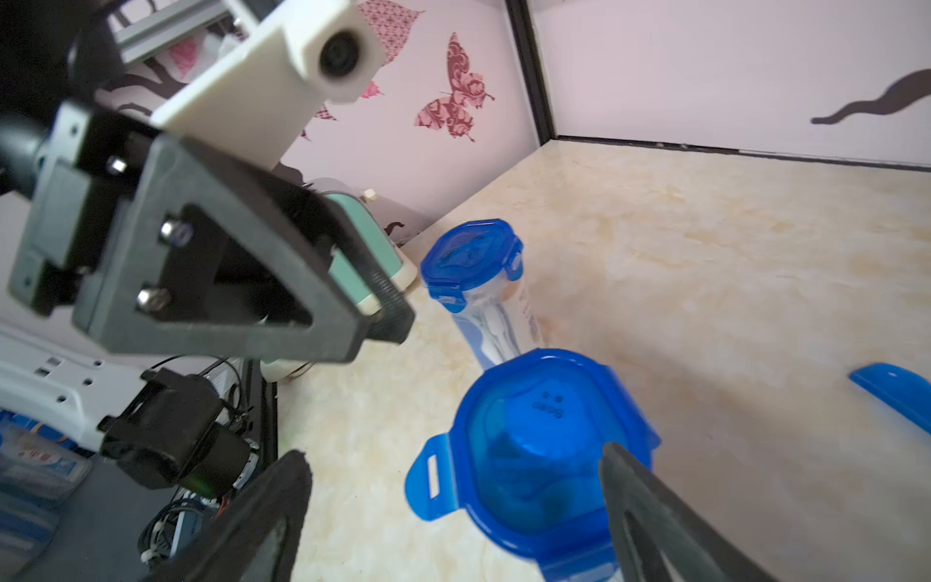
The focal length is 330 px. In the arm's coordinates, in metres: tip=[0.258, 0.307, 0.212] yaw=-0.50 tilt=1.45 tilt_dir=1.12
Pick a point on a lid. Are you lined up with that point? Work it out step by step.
Lid: at (544, 409)
Going straight down, the gripper lands at: (508, 541)
Gap right in the image ≈ 0.025 m
Gap up in the image ≈ 0.046 m
Image right, in the arm's axes = (cos(yaw), sin(yaw)) = (cos(-0.50), sin(-0.50)) = (0.878, -0.479)
Image up, in the arm's axes = (-sin(yaw), cos(yaw)) = (0.479, 0.878)
Move = gap right · image right + gap up · image up = 0.025 · (0.878, -0.479) + 0.046 · (0.479, 0.878) = (0.044, 0.028) m
Goal = tip + move = (0.258, 0.307) + (0.044, 0.028) = (0.302, 0.335) m
Length of the move = √(0.044² + 0.028²) = 0.052 m
Lined up (within 0.02 m)? 0.052 ≥ 0.02, so no
